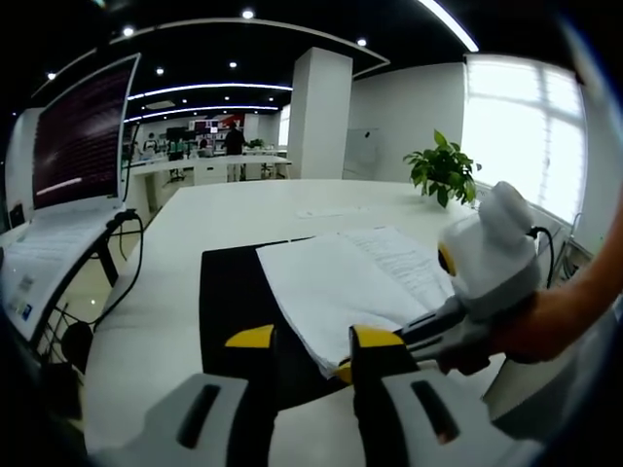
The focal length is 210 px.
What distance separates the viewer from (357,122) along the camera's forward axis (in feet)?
11.32

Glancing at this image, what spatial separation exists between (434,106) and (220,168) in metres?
2.89

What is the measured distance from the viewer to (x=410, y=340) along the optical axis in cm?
13.7

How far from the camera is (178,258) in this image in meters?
0.33

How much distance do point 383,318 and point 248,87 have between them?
5.73 m

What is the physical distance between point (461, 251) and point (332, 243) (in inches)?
13.06

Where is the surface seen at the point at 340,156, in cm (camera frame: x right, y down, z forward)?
(41.2, -120.6, 302.0)

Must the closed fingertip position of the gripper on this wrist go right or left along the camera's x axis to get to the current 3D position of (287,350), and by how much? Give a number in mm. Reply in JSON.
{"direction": "left", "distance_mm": 32}

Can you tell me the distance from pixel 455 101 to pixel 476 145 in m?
0.67

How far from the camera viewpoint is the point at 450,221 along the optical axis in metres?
0.69

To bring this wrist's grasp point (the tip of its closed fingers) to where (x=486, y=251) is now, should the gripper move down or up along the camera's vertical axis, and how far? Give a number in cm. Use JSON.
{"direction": "up", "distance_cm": 4.8}

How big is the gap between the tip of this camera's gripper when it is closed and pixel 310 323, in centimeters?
13.1

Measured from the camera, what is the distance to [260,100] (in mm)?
5460

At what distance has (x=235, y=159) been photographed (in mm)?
2518

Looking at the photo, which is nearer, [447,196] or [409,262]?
[409,262]

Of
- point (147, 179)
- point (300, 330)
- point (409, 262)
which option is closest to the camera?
point (300, 330)

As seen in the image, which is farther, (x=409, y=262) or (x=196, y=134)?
(x=196, y=134)

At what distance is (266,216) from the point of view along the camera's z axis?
0.56 metres

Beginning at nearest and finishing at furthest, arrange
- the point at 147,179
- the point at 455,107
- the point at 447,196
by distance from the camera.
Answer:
the point at 447,196 → the point at 455,107 → the point at 147,179

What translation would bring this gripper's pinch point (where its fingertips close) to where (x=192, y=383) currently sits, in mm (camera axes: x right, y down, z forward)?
(-45, -7, -69)

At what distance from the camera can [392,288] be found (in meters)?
0.29

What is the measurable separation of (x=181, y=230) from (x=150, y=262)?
154 mm

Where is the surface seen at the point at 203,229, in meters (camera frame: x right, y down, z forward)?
(-0.274, -0.011, 0.460)

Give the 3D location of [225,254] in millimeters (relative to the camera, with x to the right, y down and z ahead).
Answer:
(-170, 40, 367)

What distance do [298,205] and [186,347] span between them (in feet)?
1.82

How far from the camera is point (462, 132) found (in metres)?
1.81

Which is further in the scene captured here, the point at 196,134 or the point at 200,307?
the point at 196,134
